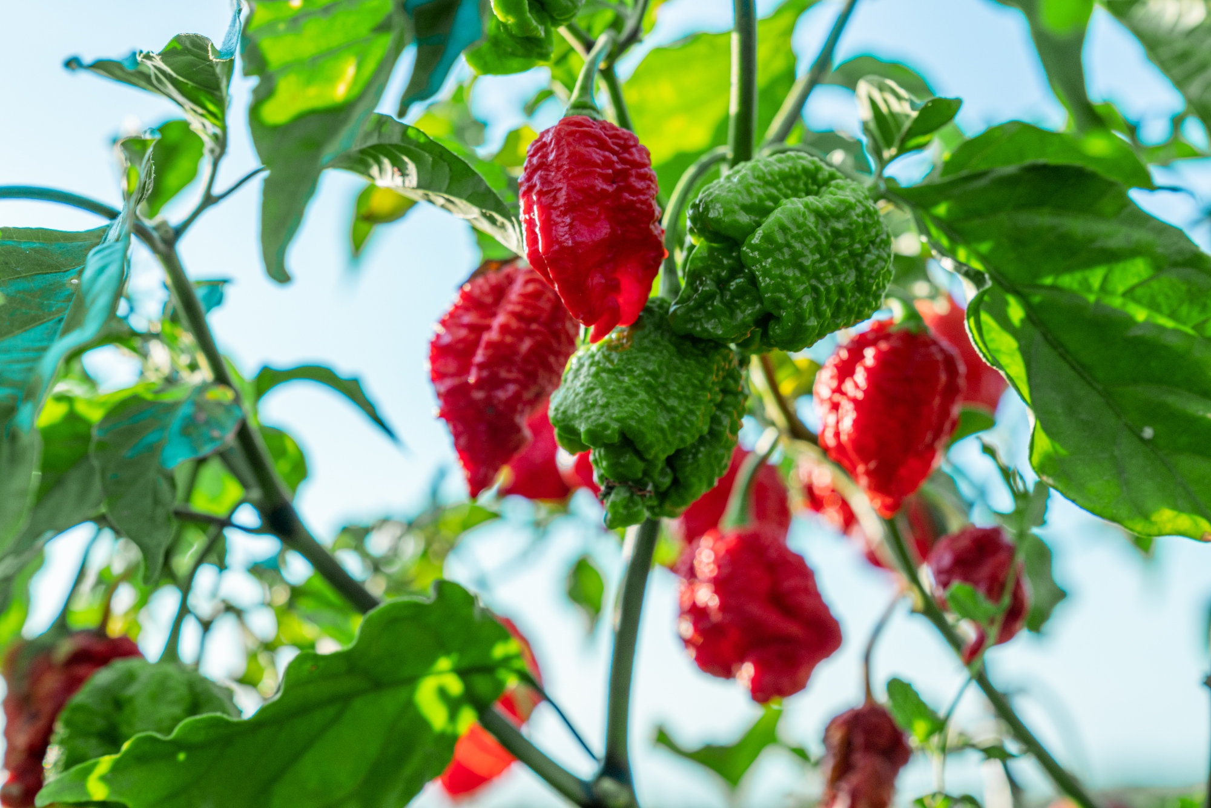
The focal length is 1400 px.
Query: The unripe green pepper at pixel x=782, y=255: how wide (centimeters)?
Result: 4.4 cm.
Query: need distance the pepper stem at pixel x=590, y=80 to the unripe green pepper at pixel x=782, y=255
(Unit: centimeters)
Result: 6.6 cm.
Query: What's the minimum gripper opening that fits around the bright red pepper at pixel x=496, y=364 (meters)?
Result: 0.032 m.
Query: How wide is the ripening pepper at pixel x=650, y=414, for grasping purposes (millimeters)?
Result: 44 mm.
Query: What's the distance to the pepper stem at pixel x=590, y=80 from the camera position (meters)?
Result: 0.300 m.
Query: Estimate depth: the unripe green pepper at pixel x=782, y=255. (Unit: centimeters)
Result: 26.5 cm.
